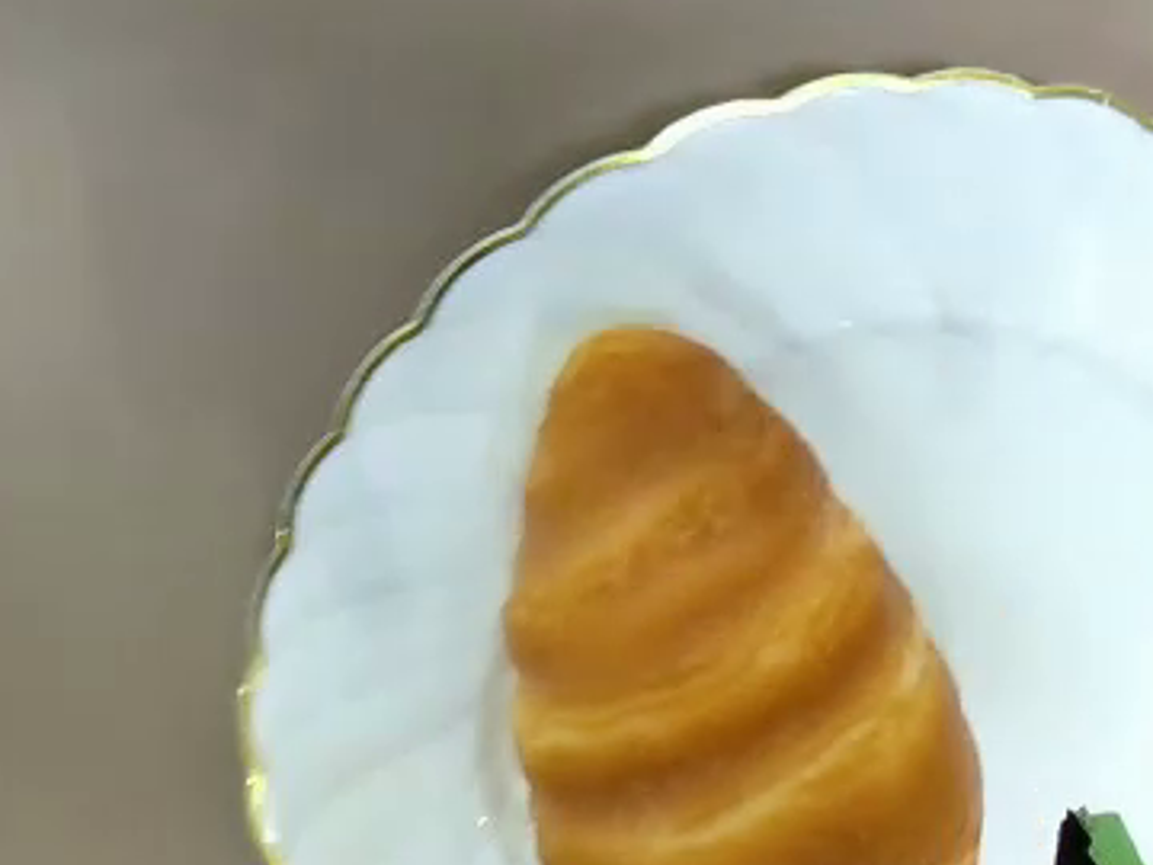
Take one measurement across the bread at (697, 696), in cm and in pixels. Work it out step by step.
True span: about 6.5 cm
Endpoints: (517, 696), (959, 696)
Apparent span = 959 - 517 = 442 px
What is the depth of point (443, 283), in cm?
15.5
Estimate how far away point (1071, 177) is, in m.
0.156
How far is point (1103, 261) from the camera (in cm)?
16.2
